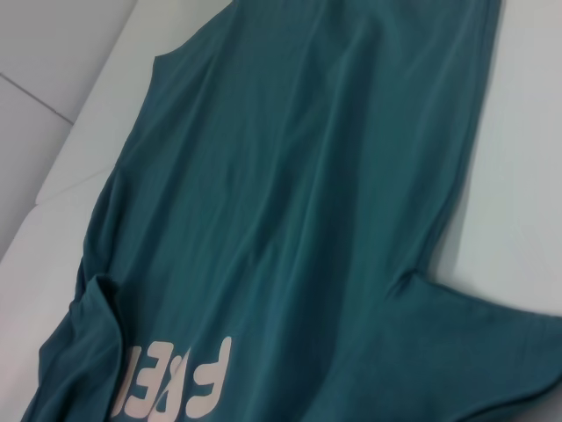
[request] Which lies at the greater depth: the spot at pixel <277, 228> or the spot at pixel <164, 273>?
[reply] the spot at pixel <164, 273>
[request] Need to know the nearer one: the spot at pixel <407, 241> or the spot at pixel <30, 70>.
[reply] the spot at pixel <407, 241>
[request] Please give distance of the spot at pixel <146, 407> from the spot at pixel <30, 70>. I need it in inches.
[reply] 31.6 inches
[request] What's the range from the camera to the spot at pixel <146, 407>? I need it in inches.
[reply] 14.4 inches
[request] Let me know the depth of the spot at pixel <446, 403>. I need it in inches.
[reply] 8.5 inches
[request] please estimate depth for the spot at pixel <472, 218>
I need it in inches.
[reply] 10.0 inches
